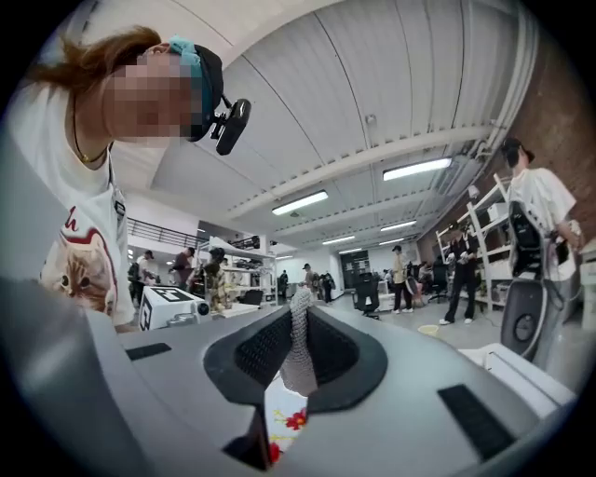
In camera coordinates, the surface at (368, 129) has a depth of one hundred fifty-six centimetres.
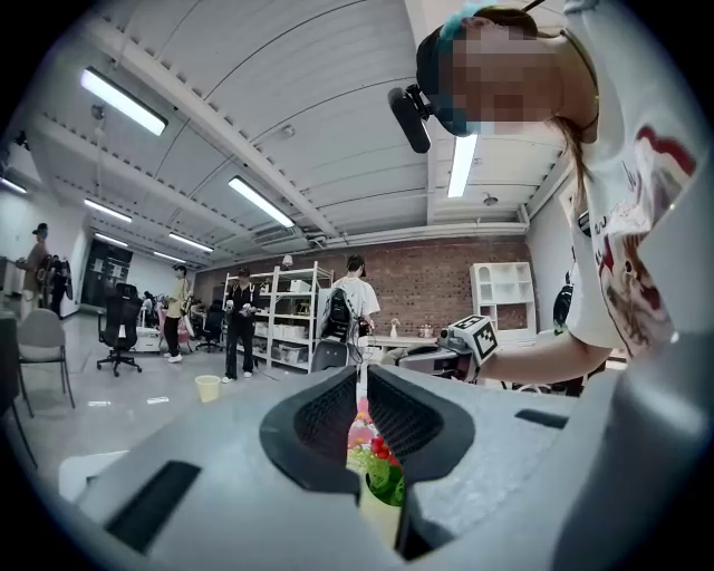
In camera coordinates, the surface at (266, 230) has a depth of three hundred forty-eight centimetres.
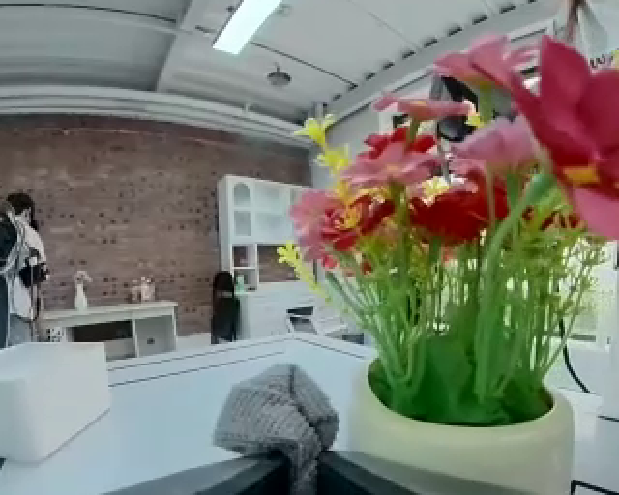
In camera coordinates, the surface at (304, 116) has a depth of three hundred eighty-four centimetres.
